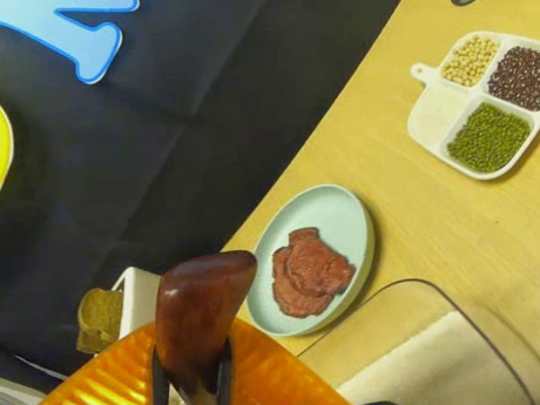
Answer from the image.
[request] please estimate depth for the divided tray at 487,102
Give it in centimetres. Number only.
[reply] 32.7
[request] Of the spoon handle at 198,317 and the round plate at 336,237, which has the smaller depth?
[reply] spoon handle
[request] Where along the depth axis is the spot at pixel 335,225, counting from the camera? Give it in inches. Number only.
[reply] 18.7
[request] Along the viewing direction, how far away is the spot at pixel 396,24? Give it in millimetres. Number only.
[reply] 542
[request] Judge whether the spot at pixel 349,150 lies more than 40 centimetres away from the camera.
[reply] Yes.
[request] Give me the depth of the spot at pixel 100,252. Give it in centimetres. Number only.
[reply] 70.2
